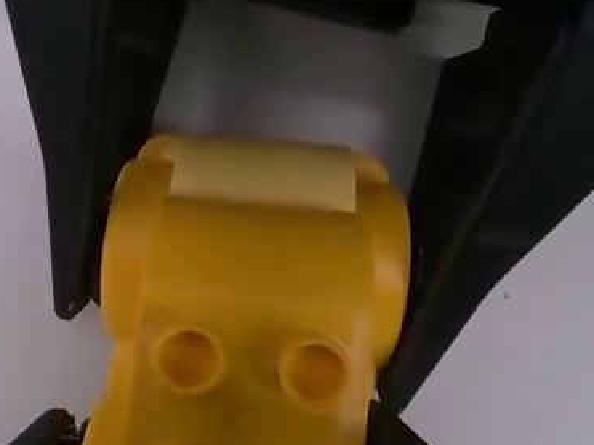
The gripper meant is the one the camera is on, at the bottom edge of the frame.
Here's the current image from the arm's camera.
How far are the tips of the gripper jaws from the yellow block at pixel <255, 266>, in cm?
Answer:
2.9 cm
